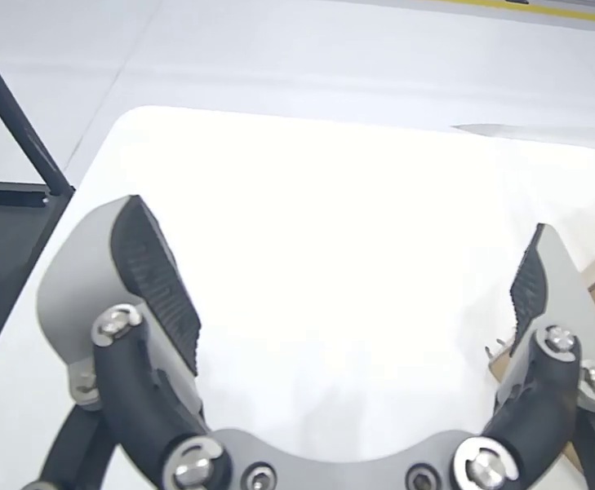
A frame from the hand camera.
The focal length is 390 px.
Could you tell me how far apart the spot at pixel (123,123) and the spot at pixel (66,148) really are? In mm, please.

978 mm

Which is further off, the spot at pixel (339,200) or the spot at pixel (380,52)?

The spot at pixel (380,52)

Compute the depth of the spot at pixel (123,123) in camera coordinates. In mm, please.

396 mm

How far is the spot at pixel (211,209) from me, looking through this camera? In mm, please.

346 mm

Given 200 mm, is the spot at pixel (422,250) nearer the camera than that?

No

